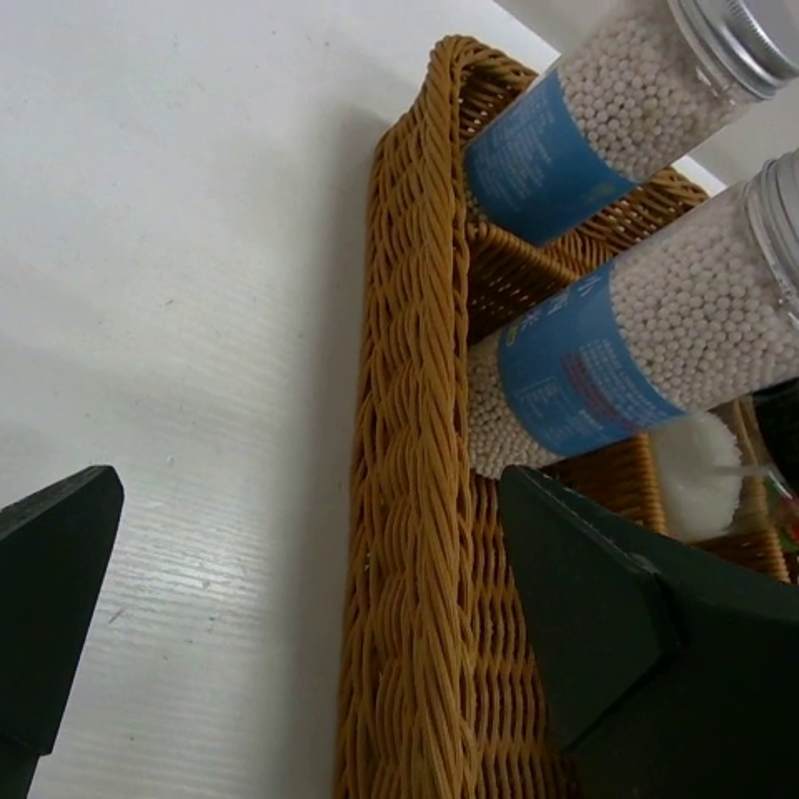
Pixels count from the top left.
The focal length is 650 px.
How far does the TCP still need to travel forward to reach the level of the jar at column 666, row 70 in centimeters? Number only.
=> 13.8
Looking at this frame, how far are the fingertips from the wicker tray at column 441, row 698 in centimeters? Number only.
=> 6.7
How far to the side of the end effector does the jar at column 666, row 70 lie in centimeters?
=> 11.6 to the right
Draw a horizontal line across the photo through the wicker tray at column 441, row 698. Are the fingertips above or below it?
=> above
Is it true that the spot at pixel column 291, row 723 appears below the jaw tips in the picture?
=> yes
